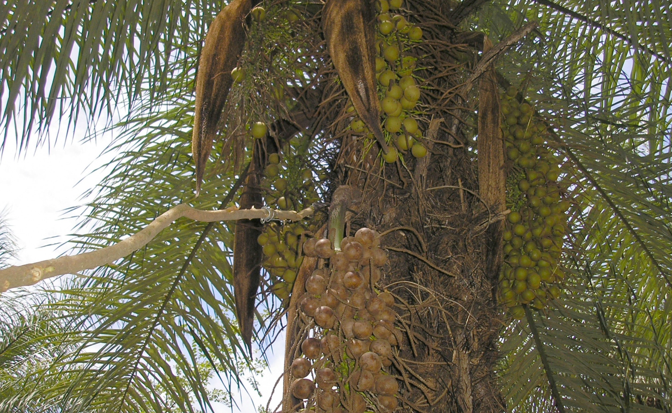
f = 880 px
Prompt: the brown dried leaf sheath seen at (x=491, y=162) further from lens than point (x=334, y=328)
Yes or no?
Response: yes

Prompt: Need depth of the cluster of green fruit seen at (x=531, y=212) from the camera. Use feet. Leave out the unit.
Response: 8.0

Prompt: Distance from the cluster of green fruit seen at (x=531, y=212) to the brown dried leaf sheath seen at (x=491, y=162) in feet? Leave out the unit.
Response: 0.9

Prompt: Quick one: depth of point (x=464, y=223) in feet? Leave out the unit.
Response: 7.3

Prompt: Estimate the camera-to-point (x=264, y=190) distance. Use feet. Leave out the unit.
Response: 8.2

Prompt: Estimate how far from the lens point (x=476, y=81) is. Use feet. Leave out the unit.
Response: 7.5

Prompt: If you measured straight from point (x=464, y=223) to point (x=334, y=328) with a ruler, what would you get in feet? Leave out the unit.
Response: 1.9

